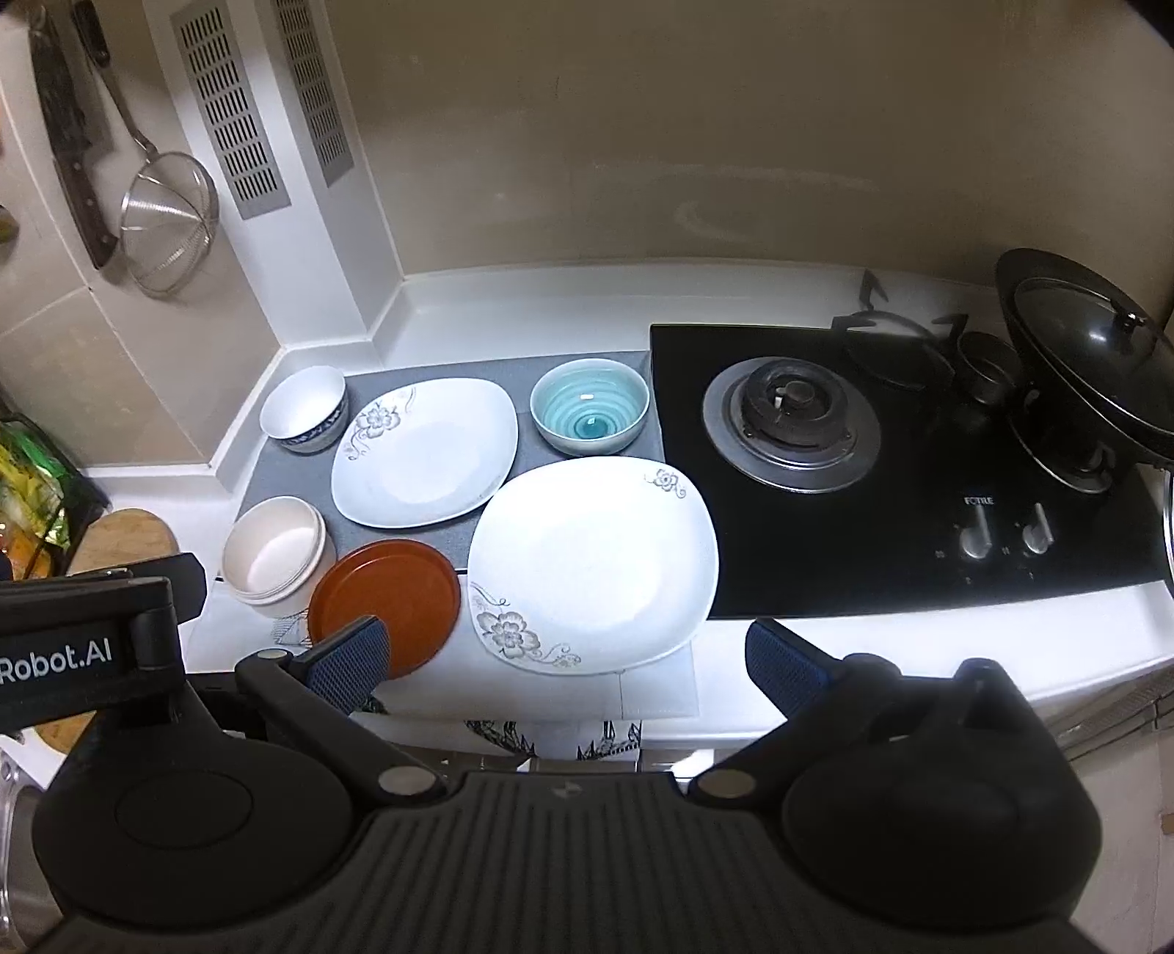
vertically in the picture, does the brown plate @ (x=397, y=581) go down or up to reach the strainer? up
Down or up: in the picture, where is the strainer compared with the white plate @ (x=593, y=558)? up
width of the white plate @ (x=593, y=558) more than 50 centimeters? no
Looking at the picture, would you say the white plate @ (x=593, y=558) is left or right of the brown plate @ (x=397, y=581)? right
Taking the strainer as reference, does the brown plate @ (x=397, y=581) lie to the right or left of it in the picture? right
